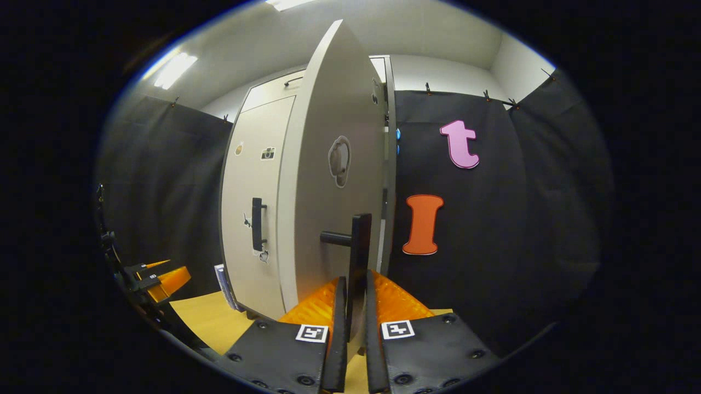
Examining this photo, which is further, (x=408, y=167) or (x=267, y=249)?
(x=408, y=167)

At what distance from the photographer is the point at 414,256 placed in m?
0.812

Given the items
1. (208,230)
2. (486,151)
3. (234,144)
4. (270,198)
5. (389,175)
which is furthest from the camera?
(208,230)

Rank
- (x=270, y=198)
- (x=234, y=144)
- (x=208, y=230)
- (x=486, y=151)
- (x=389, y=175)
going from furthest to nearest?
(x=208, y=230), (x=486, y=151), (x=234, y=144), (x=270, y=198), (x=389, y=175)

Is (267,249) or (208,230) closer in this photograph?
(267,249)

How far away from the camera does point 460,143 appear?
72.0 centimetres

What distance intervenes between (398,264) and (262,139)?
872mm

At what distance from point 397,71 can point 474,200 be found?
128.6 cm

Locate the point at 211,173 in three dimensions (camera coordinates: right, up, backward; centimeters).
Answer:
(-106.4, 24.0, -99.9)

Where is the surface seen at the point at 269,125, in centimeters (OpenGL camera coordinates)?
(-23.8, 24.8, -42.3)

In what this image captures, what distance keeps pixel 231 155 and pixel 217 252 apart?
1.025 metres

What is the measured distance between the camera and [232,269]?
0.469 m

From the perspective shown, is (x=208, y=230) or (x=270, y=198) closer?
(x=270, y=198)

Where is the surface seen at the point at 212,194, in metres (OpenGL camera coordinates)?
(-1.045, 0.056, -1.011)

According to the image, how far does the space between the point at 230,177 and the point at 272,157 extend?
0.192 m

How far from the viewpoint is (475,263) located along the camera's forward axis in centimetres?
67.3

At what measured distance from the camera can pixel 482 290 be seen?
2.037 ft

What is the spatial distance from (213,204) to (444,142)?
158.0 centimetres

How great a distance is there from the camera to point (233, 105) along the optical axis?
1.472 m

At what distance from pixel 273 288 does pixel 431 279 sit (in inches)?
29.94

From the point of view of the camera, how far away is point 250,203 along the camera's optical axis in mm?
429

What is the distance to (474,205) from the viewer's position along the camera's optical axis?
700 millimetres

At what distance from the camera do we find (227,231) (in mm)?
464
